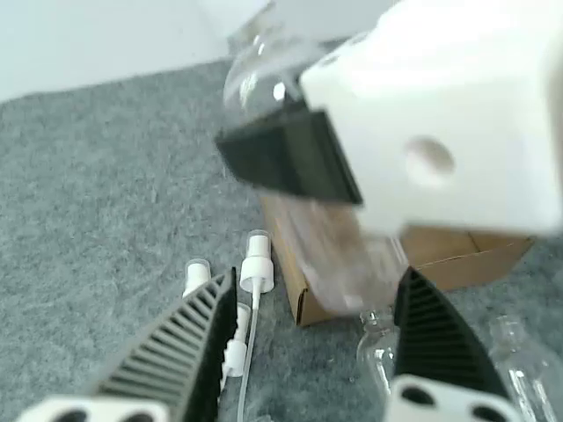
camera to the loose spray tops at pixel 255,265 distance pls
Somewhere near 24.9 centimeters.

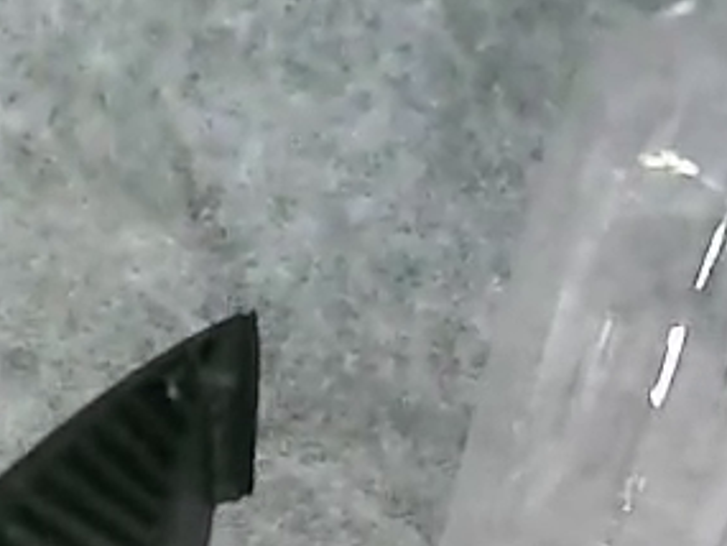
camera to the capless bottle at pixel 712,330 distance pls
Somewhere near 14.5 centimeters.

